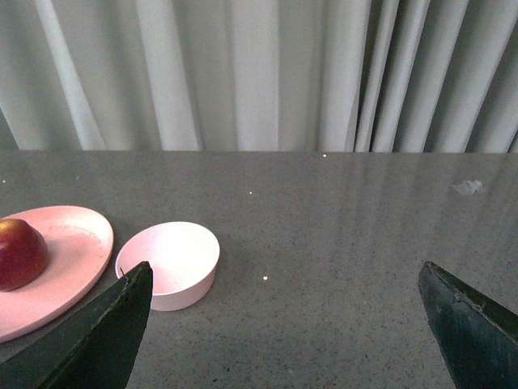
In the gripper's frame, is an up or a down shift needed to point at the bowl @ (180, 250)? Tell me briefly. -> The gripper should go down.
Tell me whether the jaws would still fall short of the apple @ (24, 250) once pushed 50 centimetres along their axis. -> No.
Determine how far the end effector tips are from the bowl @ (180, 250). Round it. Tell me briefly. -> My estimate: 36 centimetres.
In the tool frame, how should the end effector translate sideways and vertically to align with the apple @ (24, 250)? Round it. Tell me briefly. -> You'd move 29 centimetres left and 18 centimetres down.
